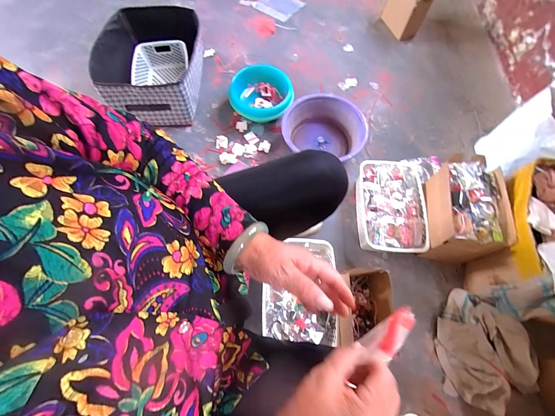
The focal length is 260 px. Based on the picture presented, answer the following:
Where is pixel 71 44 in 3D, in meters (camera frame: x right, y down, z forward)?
(-1.062, -0.841, 1.329)

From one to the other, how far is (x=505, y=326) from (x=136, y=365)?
0.89 metres

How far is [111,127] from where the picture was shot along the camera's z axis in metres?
0.27

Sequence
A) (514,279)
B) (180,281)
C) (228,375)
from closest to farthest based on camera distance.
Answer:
(180,281) → (228,375) → (514,279)

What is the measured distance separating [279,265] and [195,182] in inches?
5.82

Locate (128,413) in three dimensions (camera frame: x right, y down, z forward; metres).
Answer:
(-0.102, 0.140, 0.176)

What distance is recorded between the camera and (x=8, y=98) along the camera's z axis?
0.546 feet

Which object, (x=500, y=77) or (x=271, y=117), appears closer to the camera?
(x=271, y=117)

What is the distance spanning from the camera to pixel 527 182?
669 millimetres

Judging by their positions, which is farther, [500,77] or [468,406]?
[500,77]

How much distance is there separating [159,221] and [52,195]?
8.3cm

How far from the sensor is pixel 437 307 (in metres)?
0.78

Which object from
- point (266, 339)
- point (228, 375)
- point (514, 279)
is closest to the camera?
point (228, 375)

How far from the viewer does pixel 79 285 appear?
165mm

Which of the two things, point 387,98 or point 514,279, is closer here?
point 514,279

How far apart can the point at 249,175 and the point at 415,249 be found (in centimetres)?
57.4

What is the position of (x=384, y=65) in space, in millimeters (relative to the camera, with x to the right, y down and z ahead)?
(502, -670, 1212)

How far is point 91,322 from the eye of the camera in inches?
6.56

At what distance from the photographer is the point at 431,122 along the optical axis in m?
1.03

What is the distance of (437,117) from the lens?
1.04m

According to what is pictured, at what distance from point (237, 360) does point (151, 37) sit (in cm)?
129.0

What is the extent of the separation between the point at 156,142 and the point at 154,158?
0.02 metres

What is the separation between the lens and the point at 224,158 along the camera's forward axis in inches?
37.89
